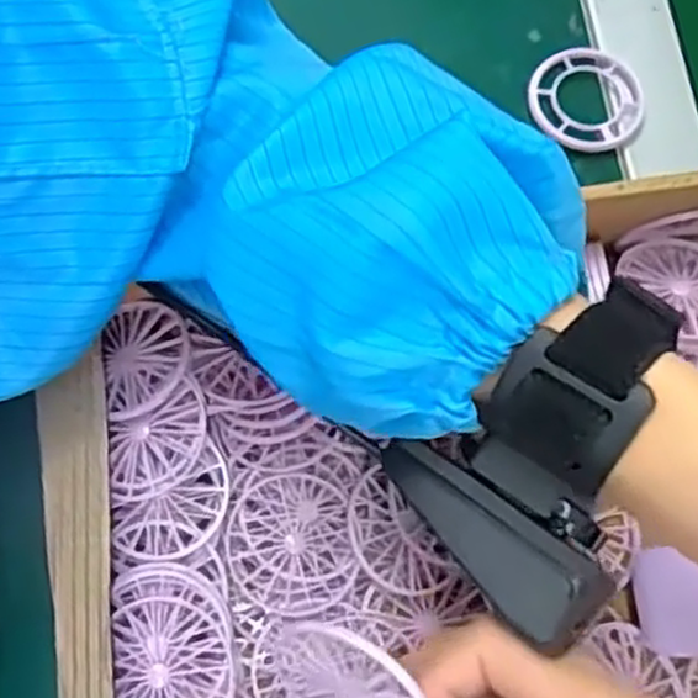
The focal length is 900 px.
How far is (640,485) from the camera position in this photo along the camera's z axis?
0.759 feet

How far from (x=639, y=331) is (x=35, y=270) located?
0.171 metres

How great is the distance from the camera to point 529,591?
10.05 inches

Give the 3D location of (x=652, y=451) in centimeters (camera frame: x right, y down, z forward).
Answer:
(7.3, 2.4, 22.8)

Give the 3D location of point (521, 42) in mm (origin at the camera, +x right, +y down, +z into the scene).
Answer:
(84, -151, 444)

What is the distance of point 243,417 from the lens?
349 mm

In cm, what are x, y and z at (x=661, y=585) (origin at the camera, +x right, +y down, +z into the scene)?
(12.0, 9.1, 37.1)

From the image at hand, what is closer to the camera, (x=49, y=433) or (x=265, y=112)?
(x=265, y=112)

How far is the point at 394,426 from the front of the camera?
10.59 inches

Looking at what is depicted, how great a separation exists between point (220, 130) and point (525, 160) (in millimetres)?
90

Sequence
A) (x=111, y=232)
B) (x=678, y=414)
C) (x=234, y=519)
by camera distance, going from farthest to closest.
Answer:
(x=234, y=519) > (x=111, y=232) > (x=678, y=414)

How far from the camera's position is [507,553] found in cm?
26.0

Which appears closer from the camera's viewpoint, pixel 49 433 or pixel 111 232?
pixel 111 232

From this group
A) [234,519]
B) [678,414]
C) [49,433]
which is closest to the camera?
[678,414]

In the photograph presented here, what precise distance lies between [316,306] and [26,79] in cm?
10.6

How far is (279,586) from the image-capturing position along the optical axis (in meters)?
0.346

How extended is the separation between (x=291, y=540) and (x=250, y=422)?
0.047m

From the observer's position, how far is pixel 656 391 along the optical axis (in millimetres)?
231

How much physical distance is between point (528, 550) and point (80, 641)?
0.476 feet

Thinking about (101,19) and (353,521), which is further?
(353,521)

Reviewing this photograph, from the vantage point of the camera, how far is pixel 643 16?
463 mm

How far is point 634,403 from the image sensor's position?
230mm

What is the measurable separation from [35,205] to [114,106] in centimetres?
3.8
